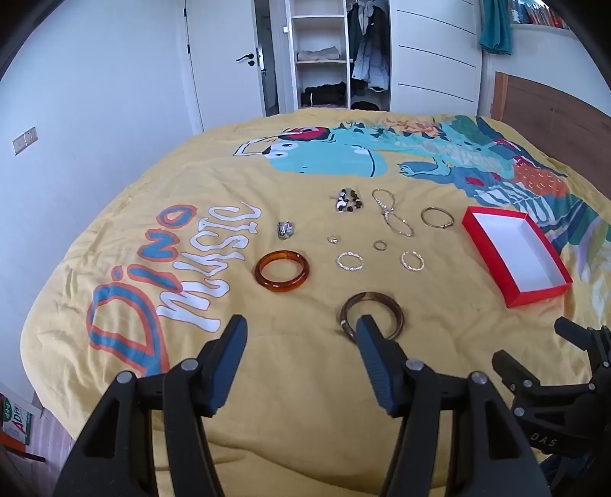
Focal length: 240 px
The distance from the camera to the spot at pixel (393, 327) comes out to 9.9 in.
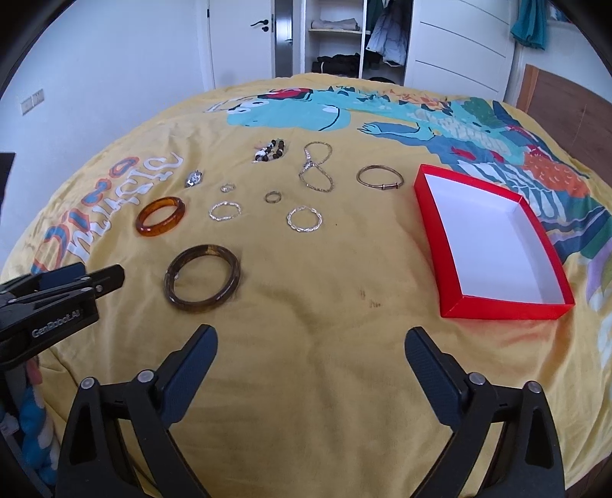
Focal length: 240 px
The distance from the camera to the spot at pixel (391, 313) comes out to 7.4 in.
